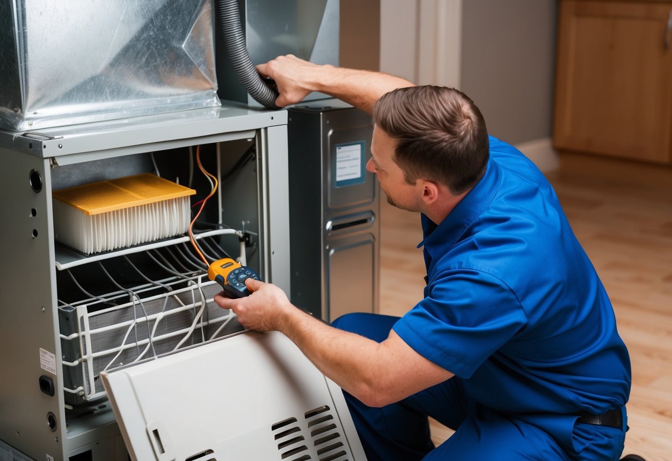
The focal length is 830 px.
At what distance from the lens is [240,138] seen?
5.08ft

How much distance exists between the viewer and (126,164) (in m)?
1.68

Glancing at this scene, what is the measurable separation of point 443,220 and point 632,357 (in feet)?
3.82

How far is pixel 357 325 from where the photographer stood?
1699 millimetres

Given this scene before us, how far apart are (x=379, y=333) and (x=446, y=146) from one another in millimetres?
564

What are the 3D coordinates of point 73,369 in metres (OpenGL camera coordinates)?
(-0.44, -0.23, -1.39)

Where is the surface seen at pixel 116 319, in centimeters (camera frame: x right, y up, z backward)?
(-37, -15, -140)

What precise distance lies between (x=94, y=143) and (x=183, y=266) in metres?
0.37

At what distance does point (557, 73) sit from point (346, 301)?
2623 mm

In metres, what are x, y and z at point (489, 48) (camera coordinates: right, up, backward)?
(0.70, 0.82, -3.77)

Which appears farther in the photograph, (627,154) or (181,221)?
(627,154)

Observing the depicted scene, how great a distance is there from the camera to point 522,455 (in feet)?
4.42

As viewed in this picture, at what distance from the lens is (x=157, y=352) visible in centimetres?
149

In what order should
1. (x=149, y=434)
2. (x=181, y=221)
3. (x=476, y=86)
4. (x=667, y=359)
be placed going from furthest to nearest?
(x=476, y=86), (x=667, y=359), (x=181, y=221), (x=149, y=434)

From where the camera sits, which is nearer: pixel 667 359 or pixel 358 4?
pixel 667 359

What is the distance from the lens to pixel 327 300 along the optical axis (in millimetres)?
1838

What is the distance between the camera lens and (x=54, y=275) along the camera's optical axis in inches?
50.8

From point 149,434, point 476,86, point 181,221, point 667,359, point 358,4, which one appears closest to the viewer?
point 149,434

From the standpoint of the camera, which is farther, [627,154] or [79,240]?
[627,154]

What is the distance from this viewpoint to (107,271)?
1.63 meters

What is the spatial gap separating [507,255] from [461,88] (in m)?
2.55

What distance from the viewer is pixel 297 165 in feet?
5.88

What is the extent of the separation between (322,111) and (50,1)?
61 cm
